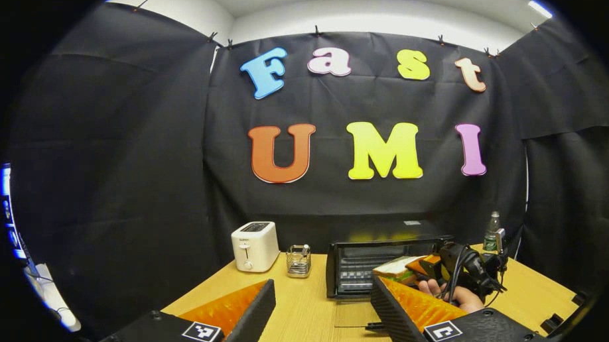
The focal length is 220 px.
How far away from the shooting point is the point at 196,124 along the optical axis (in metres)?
0.838

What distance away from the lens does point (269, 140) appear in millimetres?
923

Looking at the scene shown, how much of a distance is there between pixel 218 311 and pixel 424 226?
0.581 meters

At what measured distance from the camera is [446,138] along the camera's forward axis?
2.649ft

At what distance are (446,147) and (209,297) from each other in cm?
108.7

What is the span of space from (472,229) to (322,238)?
717 mm

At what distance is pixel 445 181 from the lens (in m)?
0.771

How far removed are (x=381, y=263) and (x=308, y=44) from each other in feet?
3.937

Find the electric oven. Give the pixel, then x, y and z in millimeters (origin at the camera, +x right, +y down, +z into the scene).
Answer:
[369,265], at (189, 318, 551)

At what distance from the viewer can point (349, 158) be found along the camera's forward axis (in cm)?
87.4

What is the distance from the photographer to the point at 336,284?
43.8 cm

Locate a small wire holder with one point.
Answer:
[299,260]

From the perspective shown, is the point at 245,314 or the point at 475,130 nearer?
the point at 245,314

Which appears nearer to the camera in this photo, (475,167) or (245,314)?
(245,314)

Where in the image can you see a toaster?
(255, 245)

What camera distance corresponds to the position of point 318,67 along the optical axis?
944mm

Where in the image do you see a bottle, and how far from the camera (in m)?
(492,232), 0.459 m

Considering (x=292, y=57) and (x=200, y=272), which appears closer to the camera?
(x=200, y=272)

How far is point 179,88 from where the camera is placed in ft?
2.428

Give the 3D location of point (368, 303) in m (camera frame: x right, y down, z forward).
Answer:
(0.148, 0.361, 0.398)

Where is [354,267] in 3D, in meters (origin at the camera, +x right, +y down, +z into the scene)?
(0.143, 0.319, 0.547)
